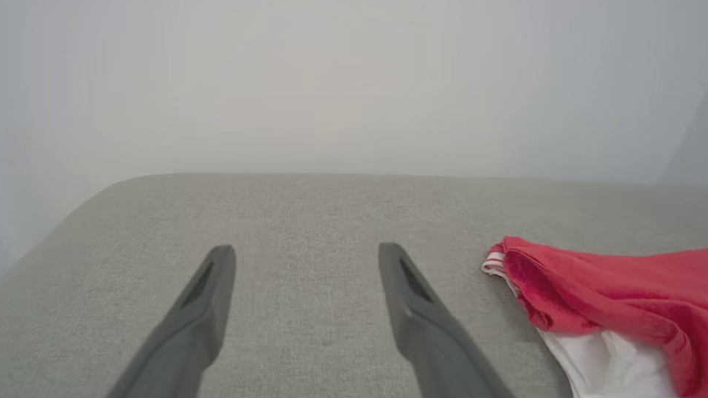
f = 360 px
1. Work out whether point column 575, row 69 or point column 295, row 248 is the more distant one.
Point column 575, row 69.
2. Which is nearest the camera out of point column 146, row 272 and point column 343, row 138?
Point column 146, row 272.
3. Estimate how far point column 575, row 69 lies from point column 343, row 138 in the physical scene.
About 410 millimetres.
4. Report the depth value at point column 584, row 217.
About 417 millimetres.
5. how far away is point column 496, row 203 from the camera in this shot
About 432 millimetres.
